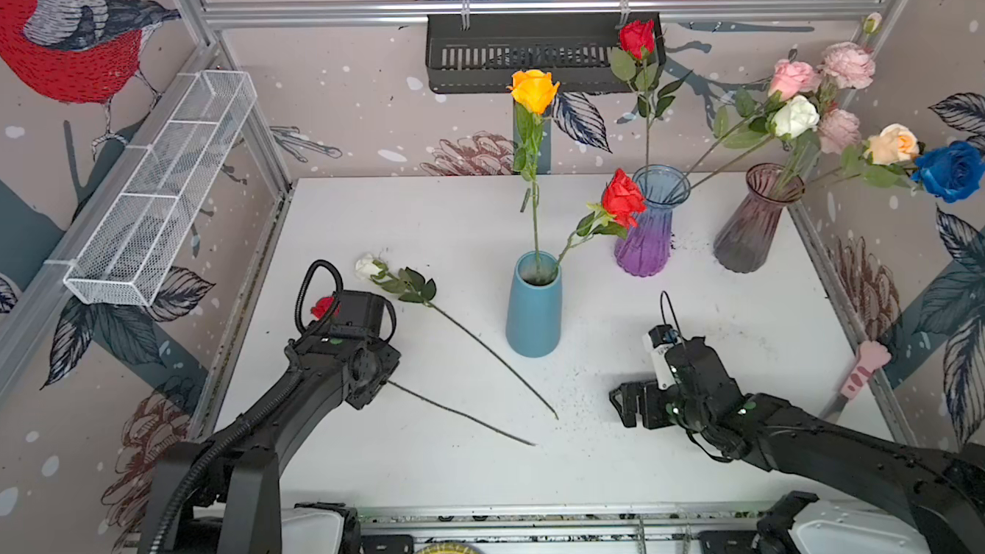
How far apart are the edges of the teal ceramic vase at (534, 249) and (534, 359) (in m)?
0.231
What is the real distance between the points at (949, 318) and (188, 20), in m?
1.349
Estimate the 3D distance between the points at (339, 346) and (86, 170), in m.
0.442
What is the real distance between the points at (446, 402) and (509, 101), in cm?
50.7
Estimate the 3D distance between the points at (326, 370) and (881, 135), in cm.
74.2
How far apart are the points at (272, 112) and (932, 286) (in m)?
1.267
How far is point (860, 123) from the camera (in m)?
0.866
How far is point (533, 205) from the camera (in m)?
0.797
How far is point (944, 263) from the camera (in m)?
0.822
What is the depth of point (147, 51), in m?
0.859
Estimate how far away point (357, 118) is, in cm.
117.0
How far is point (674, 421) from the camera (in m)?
0.768
